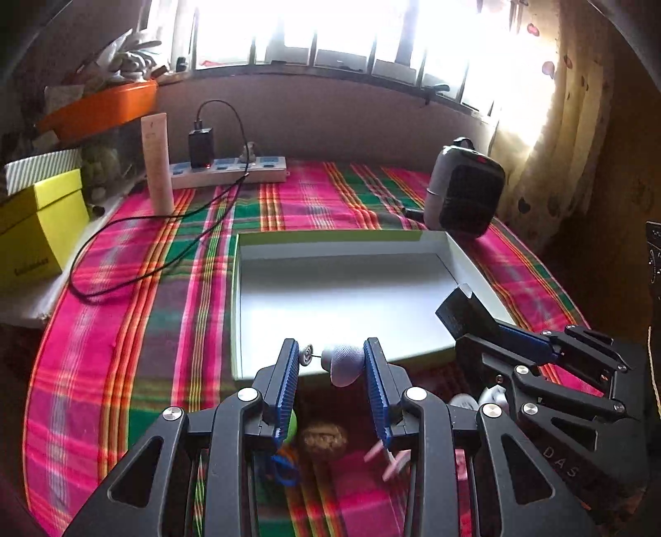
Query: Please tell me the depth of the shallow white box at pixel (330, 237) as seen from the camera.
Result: 25.5 centimetres
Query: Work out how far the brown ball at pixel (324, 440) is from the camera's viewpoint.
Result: 12.5 centimetres
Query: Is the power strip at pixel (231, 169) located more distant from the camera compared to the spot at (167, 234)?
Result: Yes
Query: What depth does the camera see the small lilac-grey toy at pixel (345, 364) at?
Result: 10.6 centimetres
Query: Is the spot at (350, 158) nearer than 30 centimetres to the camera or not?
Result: No
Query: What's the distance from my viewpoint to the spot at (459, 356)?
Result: 13.6 centimetres
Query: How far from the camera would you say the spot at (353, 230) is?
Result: 25.6 centimetres
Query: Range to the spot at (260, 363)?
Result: 17.5 centimetres
